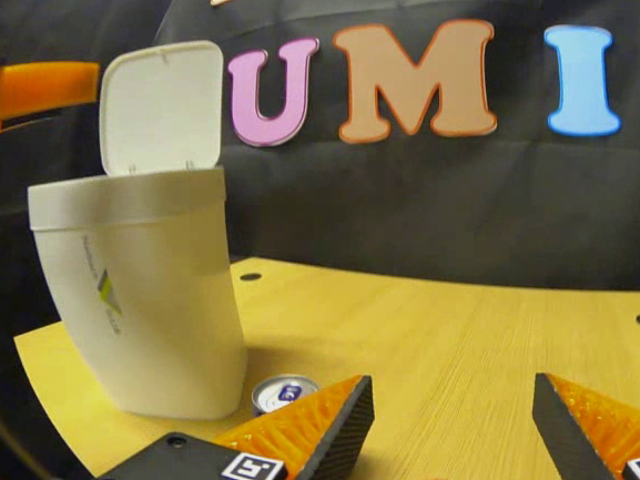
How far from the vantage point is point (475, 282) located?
734 mm

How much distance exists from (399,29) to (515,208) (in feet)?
1.777

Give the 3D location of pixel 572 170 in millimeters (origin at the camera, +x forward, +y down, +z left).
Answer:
(580, -167, -485)

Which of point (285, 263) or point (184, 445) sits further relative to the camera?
point (285, 263)

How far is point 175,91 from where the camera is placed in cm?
42.6

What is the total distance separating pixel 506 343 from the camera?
420 mm

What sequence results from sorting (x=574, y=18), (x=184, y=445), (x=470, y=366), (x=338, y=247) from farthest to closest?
(x=338, y=247)
(x=574, y=18)
(x=470, y=366)
(x=184, y=445)

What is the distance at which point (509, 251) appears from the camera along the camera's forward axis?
2.239ft

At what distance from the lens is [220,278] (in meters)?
0.371

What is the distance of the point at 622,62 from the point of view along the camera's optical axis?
47.0cm

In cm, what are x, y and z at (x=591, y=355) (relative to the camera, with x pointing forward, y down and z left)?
(33.9, 16.8, -32.5)

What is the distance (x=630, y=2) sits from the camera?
1.366 ft

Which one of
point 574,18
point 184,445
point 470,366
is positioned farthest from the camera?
point 574,18

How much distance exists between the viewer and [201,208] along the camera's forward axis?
33.4 centimetres

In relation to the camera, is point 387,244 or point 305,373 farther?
point 387,244

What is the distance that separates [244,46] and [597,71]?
35.11 inches

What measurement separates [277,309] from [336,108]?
0.530 meters

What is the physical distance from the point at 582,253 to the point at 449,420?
54.1cm

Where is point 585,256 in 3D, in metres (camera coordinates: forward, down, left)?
(0.597, 0.036, -0.531)

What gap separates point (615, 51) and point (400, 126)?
0.513 metres

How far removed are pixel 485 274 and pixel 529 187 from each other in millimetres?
233

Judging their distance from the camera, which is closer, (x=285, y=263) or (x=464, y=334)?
(x=464, y=334)

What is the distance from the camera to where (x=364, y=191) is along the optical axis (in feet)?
2.711
